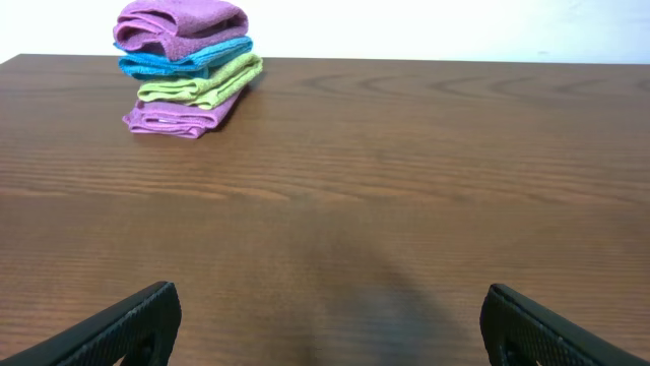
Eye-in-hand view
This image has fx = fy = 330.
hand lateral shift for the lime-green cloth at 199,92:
left: 15.3 cm
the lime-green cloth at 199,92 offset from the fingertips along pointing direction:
32.8 cm
